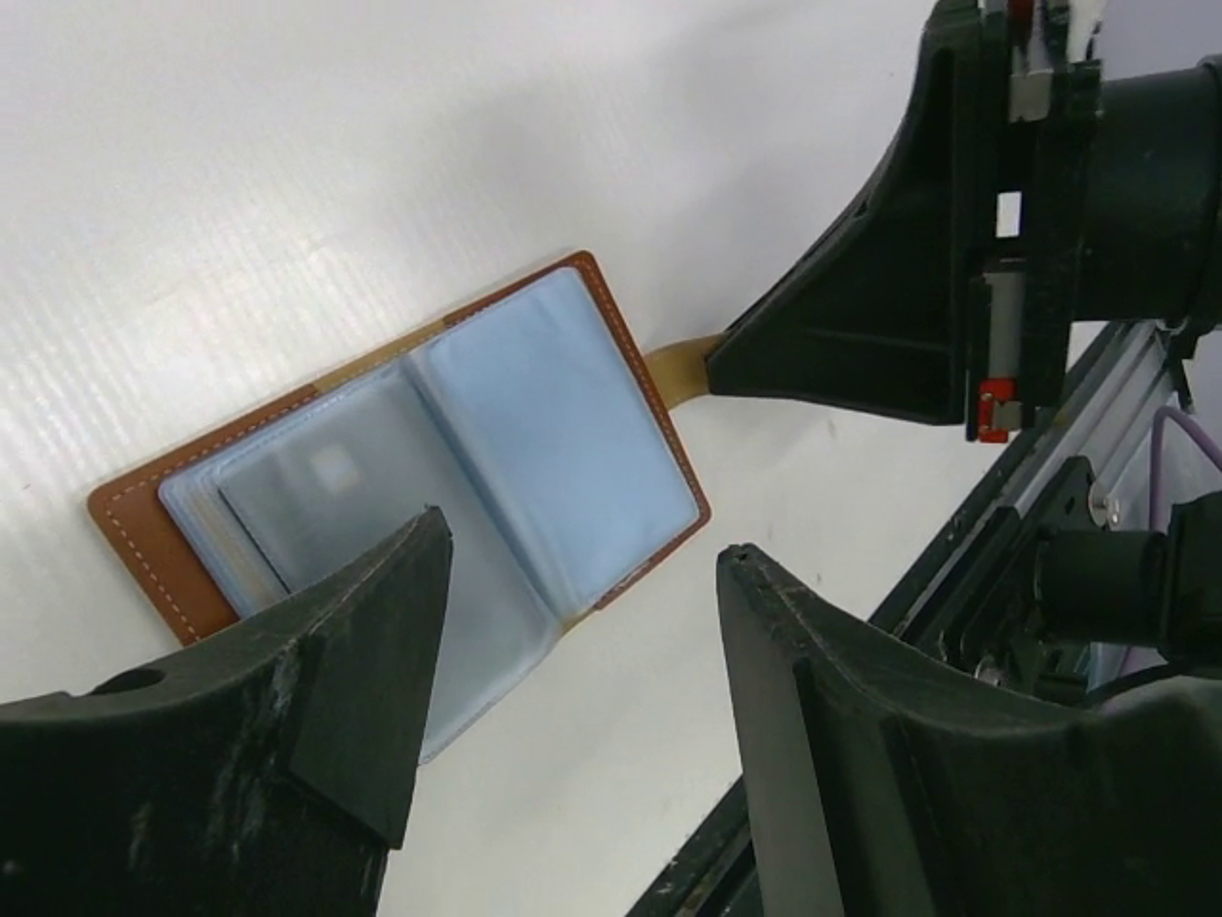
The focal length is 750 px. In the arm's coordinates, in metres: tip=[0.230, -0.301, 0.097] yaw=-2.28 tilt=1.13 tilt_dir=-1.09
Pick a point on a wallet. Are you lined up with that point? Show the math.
Wallet: pixel (516, 415)
Where the gripper would land if it went straight down: (421, 562)
Gap right in the image ≈ 0.021 m
Gap up in the image ≈ 0.043 m
Image right, in the arm's axes = (cos(yaw), sin(yaw)) = (cos(-2.28), sin(-2.28)) = (-0.651, -0.759)
Image up, in the arm's axes = (-sin(yaw), cos(yaw)) = (0.759, -0.651)
Move = gap right × image right + gap up × image up = 0.021 × (-0.651, -0.759) + 0.043 × (0.759, -0.651) = (0.019, -0.044) m
New position = tip + move = (0.230, -0.301) + (0.019, -0.044) = (0.249, -0.345) m
Length of the move = √(0.019² + (-0.044)²) = 0.048 m
Lined up (within 0.02 m)? 0.048 ≥ 0.02, so no
